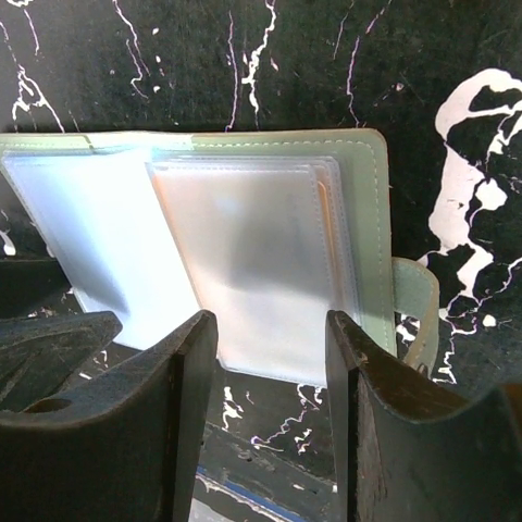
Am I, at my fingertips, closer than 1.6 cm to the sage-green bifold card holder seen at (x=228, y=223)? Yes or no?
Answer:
no
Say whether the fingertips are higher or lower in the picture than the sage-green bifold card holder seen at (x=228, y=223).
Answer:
lower
